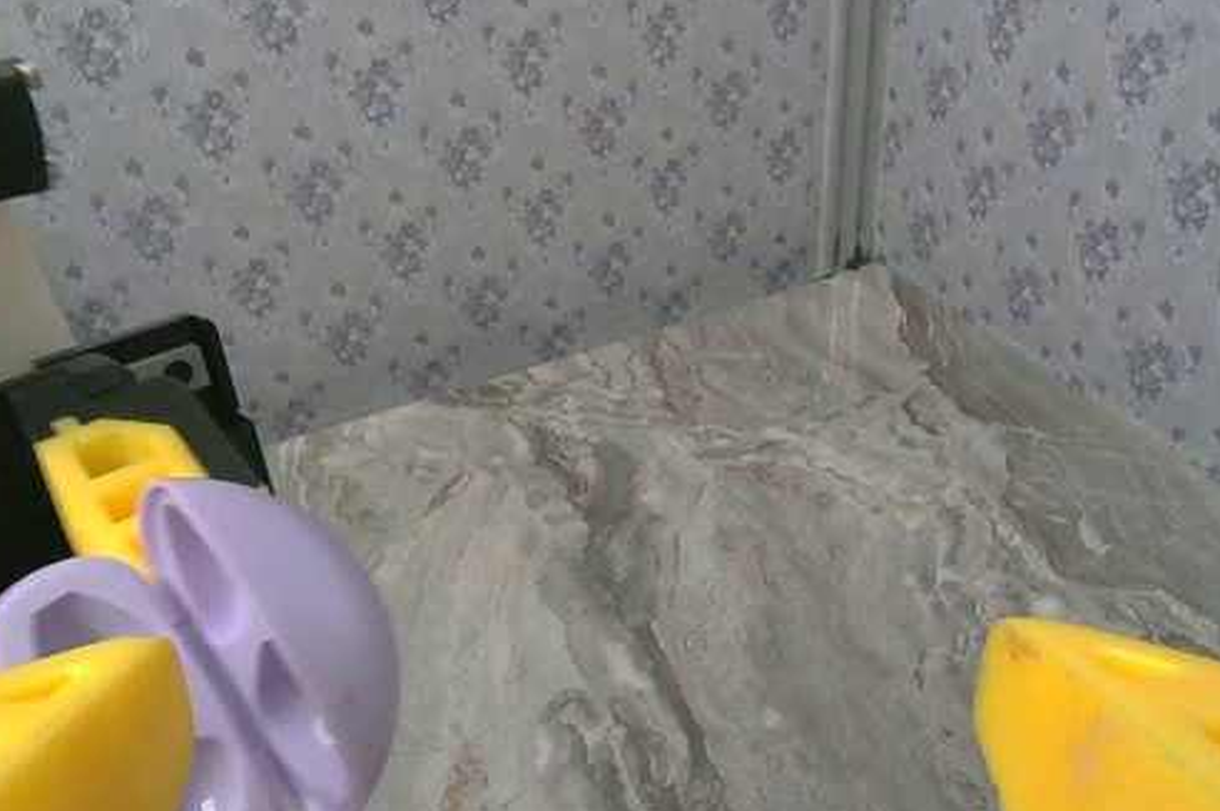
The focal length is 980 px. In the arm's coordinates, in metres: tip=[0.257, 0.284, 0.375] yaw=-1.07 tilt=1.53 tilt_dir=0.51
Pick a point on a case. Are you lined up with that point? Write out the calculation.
Case: at (257, 667)
Where the gripper would land if it went straight down: below the image
Error right in the image: about -0.036 m
Error up in the image: about 0.009 m
Image right, in the arm's axes = (cos(yaw), sin(yaw)) = (cos(-1.07), sin(-1.07)) = (0.480, -0.877)
Image up, in the arm's axes = (-sin(yaw), cos(yaw)) = (0.877, 0.480)
Move = error right * image right + error up * image up = -0.036 * (0.480, -0.877) + 0.009 * (0.877, 0.480) = (-0.009, 0.036) m
Target = tip + move = (0.257, 0.284) + (-0.009, 0.036) = (0.248, 0.320) m
Distance to move = sqrt((-0.009)^2 + 0.036^2) = 0.037 m
Lined up (within 0.02 m)? 0.037 >= 0.02, so no
